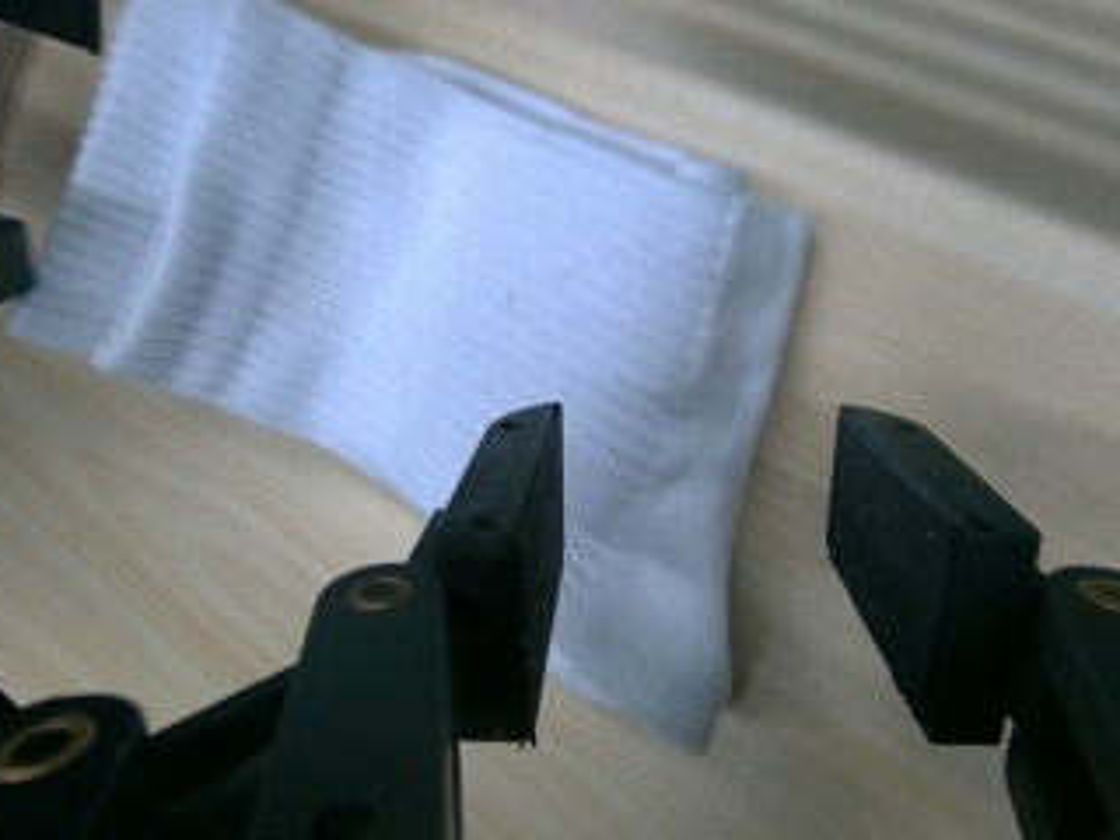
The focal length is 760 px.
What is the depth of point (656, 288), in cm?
13.8
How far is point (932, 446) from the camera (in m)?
0.086
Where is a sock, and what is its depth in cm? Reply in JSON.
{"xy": [400, 264], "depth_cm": 15.4}
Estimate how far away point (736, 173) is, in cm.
14.0
